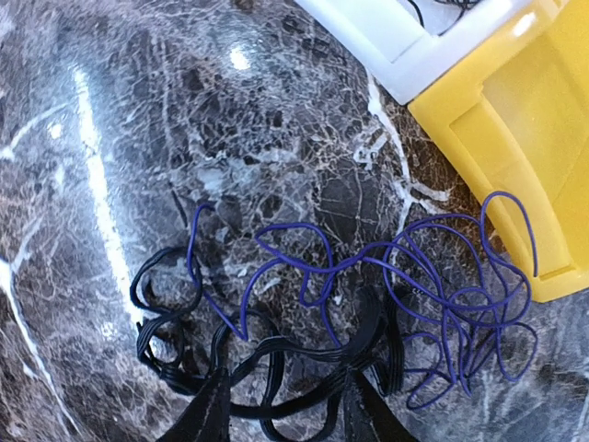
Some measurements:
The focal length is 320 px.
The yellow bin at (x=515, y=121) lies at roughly 14.5 centimetres from the camera.
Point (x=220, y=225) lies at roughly 13.5 centimetres from the camera.
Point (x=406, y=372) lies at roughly 14.5 centimetres from the camera.
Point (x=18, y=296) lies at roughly 12.5 centimetres from the camera.
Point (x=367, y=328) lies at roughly 14.1 centimetres from the camera.
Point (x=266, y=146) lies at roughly 13.6 centimetres from the camera.
